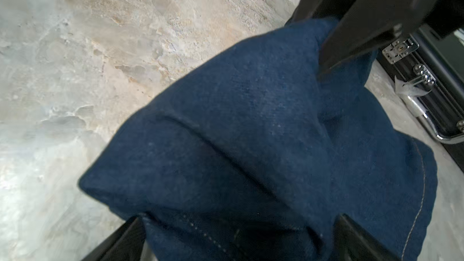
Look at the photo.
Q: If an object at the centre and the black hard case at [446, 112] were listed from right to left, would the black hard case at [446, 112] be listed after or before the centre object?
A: Before.
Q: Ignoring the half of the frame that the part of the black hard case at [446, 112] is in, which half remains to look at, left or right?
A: Left.
